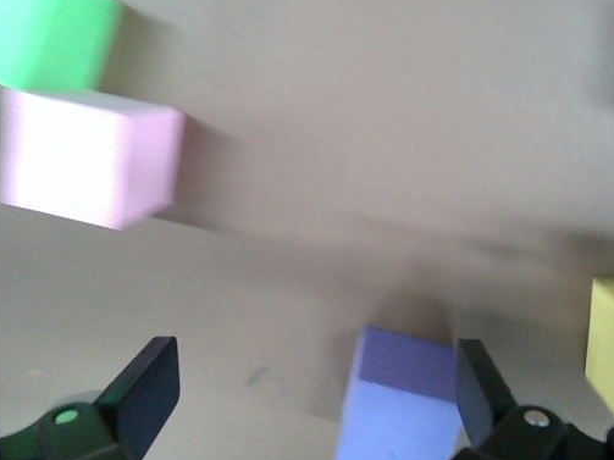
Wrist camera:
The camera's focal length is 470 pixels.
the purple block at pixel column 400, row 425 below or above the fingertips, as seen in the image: below
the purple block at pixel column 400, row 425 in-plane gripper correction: right: 39 mm; down: 70 mm
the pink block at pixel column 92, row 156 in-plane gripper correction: left: 115 mm; up: 71 mm
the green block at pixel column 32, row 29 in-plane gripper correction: left: 144 mm; up: 133 mm
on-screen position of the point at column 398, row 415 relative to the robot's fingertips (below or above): below
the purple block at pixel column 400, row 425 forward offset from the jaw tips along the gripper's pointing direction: 78 mm
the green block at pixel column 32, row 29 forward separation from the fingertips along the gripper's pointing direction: 78 mm
